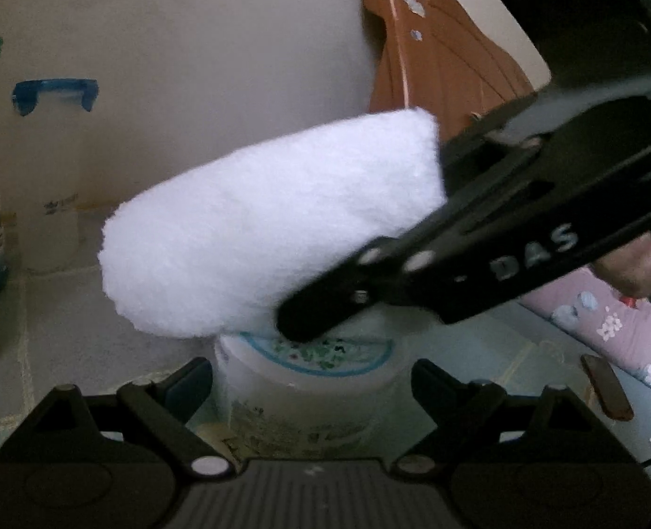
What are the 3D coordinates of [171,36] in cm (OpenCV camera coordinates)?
(-20.3, -31.0, 36.5)

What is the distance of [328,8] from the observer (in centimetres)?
49.4

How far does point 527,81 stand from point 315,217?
1.399m

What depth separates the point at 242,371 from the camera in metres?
0.126

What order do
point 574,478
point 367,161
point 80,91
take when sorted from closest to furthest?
point 574,478, point 367,161, point 80,91

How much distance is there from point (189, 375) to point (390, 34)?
1.913ft

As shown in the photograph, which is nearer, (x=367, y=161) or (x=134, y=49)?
(x=367, y=161)

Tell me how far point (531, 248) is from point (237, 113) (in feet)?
1.686

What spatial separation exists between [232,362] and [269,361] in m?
0.016

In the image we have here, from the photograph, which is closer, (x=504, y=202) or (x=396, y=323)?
(x=504, y=202)

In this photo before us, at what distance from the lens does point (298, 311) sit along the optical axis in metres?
0.128

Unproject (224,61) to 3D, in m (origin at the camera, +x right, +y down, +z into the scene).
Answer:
(-0.144, -0.298, 0.435)

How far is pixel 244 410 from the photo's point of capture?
131 millimetres

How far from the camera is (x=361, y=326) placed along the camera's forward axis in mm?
133

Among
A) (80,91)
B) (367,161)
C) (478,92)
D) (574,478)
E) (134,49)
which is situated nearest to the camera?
(574,478)

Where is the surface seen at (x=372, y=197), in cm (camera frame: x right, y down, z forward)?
(1.5, -2.2, 11.3)

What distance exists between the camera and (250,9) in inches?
16.37

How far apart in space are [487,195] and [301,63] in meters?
0.543

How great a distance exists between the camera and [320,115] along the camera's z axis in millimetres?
599

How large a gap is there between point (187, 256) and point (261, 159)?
1.77 inches

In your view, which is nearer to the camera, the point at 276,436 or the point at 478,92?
the point at 276,436

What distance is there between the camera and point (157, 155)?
1.420ft

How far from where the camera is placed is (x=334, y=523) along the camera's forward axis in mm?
43
